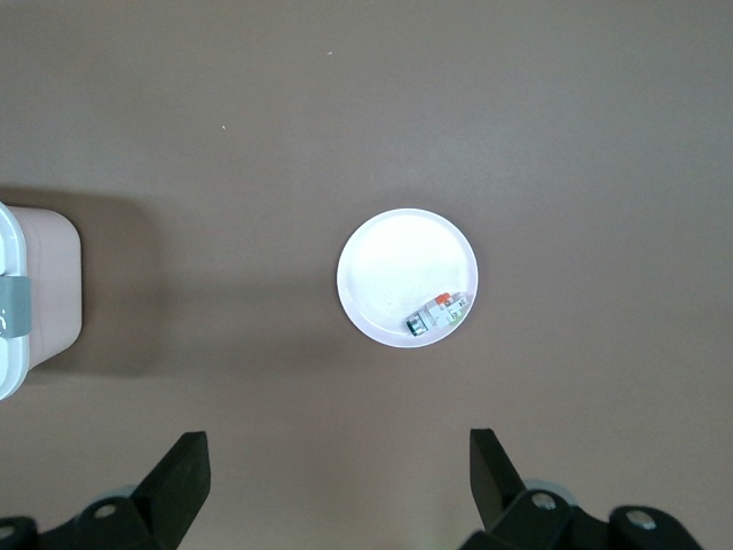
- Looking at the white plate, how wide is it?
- 18.4 centimeters
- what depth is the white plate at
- 59.0 centimeters
